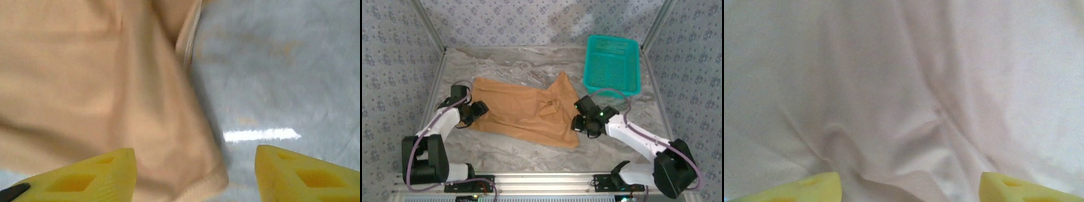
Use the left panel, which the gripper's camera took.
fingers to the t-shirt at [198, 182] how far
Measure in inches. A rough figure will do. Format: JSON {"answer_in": 3}
